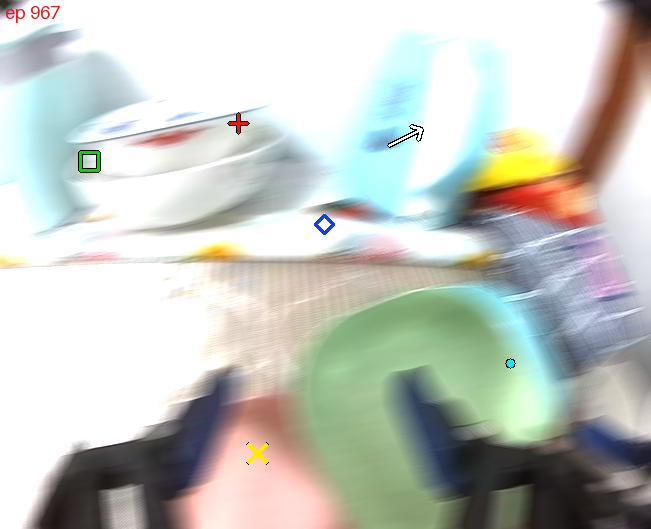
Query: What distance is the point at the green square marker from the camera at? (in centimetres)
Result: 19.9 cm
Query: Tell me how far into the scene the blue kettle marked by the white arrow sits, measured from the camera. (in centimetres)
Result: 22.8 cm
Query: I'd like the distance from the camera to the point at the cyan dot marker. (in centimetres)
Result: 14.7 cm
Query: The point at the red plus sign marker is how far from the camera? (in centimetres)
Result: 20.7 cm
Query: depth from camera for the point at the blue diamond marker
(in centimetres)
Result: 24.8 cm
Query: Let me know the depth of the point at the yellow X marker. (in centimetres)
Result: 12.3 cm
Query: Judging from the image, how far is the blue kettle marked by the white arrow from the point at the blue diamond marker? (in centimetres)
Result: 12.3 cm
